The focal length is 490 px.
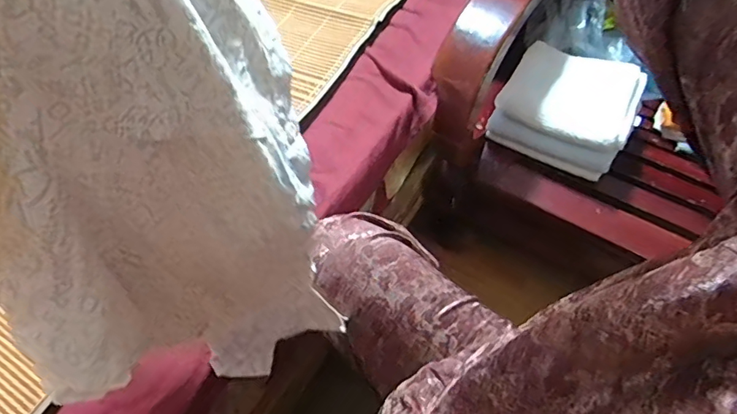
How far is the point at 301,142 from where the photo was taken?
44.3 cm

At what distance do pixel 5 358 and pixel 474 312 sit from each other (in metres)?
0.429

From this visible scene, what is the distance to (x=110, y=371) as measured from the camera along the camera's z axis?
11.84 inches

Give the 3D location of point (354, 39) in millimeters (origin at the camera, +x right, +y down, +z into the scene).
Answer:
(-20, -249, 729)

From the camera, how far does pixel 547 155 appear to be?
0.756 m

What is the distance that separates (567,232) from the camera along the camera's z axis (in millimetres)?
751

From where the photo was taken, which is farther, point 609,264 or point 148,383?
point 609,264

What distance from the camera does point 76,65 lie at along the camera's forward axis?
0.805 feet

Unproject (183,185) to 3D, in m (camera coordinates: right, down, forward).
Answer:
(-0.123, -0.014, 0.324)

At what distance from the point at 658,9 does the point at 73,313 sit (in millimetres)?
347

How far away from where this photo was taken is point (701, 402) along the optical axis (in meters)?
0.195

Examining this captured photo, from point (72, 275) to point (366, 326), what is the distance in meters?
0.323

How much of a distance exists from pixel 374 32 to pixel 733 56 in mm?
583

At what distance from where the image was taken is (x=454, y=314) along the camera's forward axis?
0.539 metres

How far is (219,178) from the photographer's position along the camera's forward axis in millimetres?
344

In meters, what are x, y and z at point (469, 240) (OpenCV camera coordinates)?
(0.207, 0.070, 1.010)

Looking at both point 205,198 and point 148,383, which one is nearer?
point 205,198

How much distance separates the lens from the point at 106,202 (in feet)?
0.964

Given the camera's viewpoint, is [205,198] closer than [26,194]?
No

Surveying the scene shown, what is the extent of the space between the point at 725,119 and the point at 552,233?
22.43 inches

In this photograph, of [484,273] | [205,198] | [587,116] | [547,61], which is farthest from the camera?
[484,273]

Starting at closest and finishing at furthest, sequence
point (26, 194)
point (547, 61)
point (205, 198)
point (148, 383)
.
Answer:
1. point (26, 194)
2. point (205, 198)
3. point (148, 383)
4. point (547, 61)

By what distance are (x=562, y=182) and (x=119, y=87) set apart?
65.8cm
